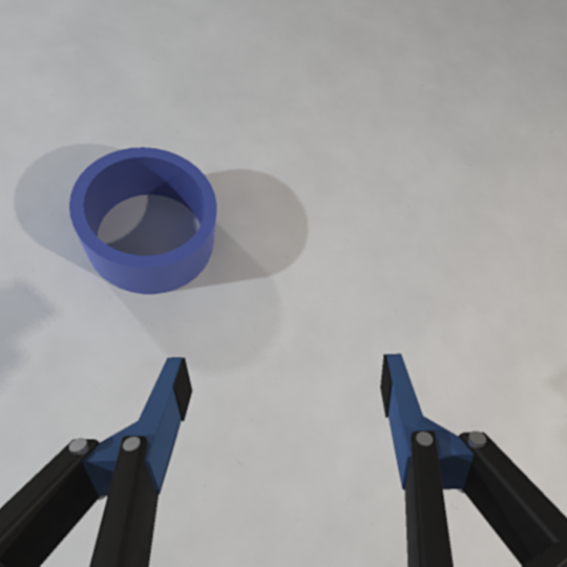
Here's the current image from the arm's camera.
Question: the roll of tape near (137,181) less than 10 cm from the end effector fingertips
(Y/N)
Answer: N

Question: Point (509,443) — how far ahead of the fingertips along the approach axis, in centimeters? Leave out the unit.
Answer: 10.2

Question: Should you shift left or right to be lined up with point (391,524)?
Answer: right

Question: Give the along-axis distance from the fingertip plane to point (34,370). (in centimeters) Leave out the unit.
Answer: 9.4

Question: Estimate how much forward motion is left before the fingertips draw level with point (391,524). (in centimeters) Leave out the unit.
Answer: 4.4

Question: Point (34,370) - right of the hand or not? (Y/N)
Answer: N

